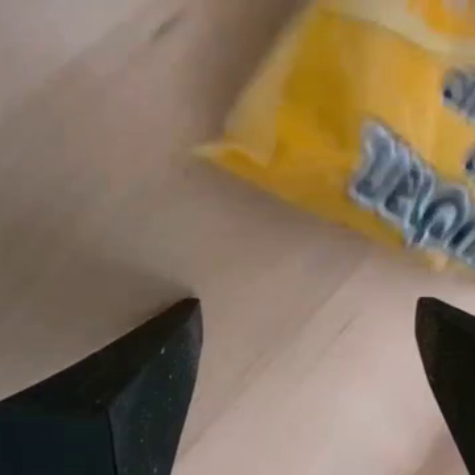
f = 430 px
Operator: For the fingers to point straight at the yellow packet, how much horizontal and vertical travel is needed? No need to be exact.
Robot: Approximately 3 cm to the right and 5 cm up.
